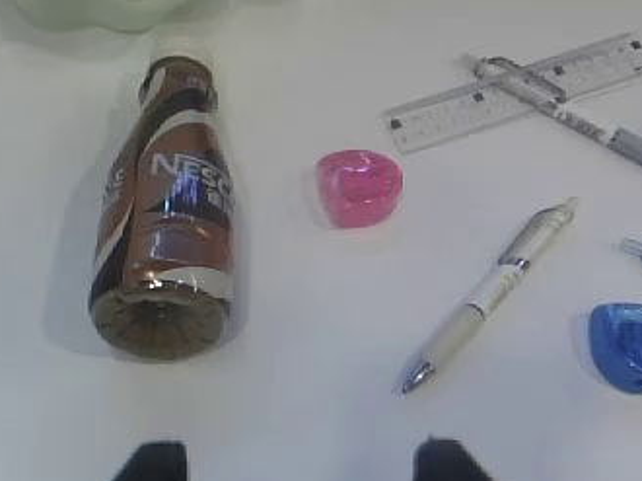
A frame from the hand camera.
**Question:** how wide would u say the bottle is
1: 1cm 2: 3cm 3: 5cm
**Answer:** 3

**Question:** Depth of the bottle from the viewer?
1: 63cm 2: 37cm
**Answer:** 2

